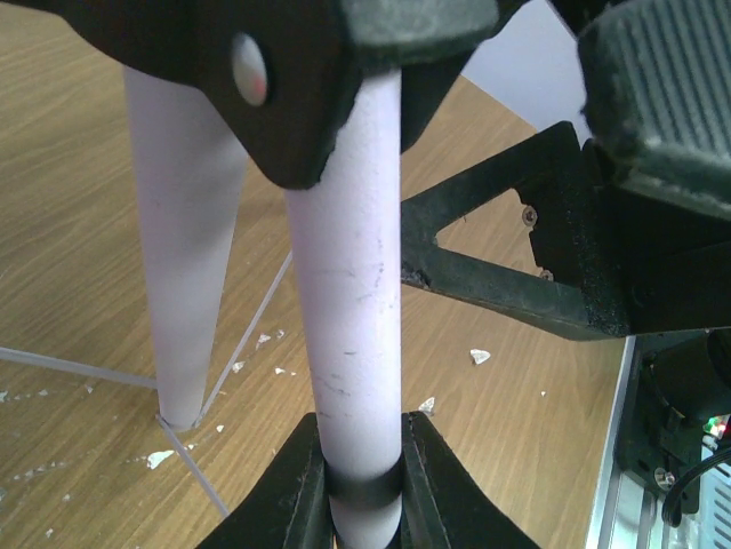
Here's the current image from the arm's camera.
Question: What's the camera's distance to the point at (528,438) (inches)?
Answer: It's 12.9in away.

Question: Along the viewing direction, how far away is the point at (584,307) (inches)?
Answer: Around 4.8in.

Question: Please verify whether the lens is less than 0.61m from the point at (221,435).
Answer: Yep.

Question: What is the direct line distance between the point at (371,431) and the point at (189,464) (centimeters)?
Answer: About 21.7cm.

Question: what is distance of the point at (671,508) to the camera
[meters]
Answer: 0.327m or so.

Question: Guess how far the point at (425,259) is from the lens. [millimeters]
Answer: It's roughly 106mm from the lens.

